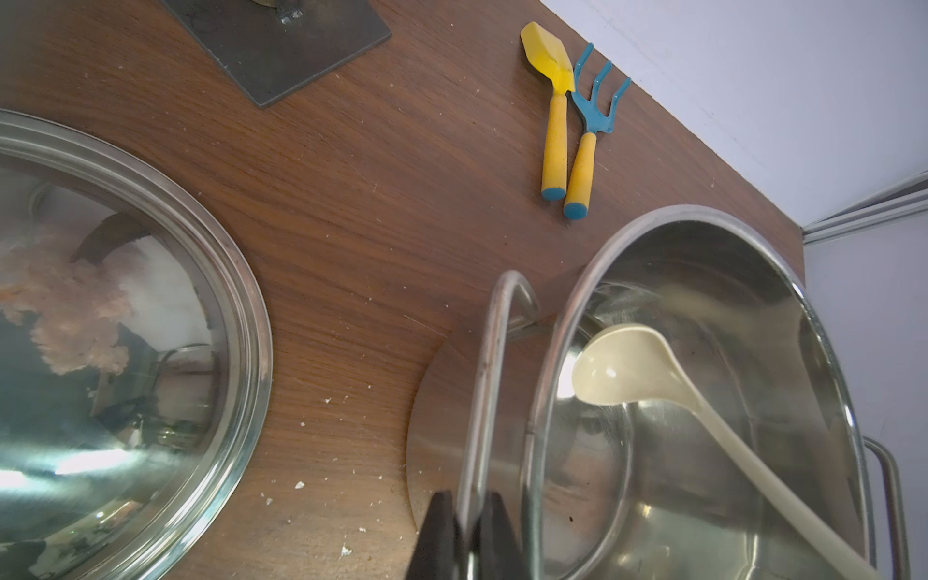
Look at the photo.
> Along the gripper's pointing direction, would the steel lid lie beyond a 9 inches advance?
No
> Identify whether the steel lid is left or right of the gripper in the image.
Left
